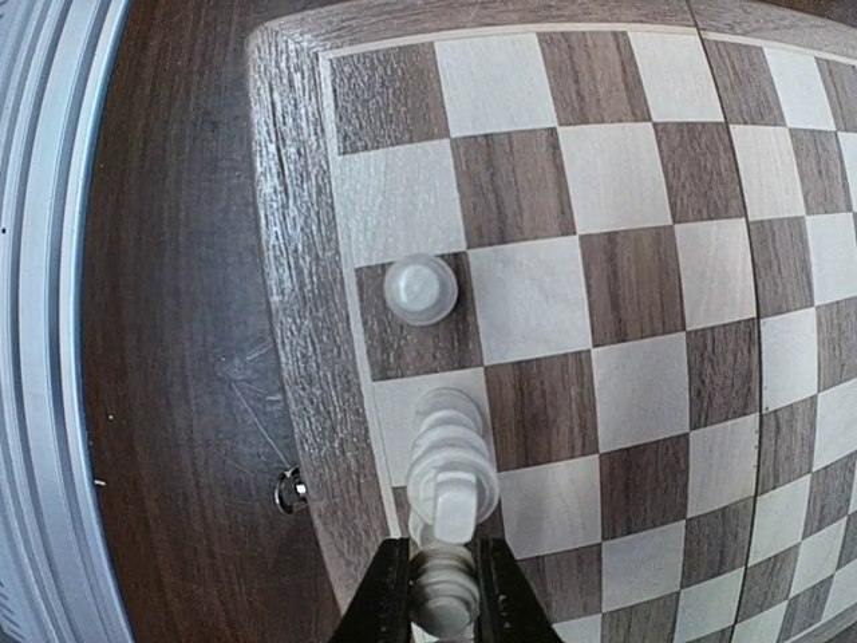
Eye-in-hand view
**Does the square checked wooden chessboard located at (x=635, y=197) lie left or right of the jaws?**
right

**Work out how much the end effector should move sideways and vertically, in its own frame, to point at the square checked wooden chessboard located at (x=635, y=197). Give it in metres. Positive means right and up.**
(0.053, 0.071)

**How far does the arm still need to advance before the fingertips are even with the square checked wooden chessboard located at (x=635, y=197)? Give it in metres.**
0.056

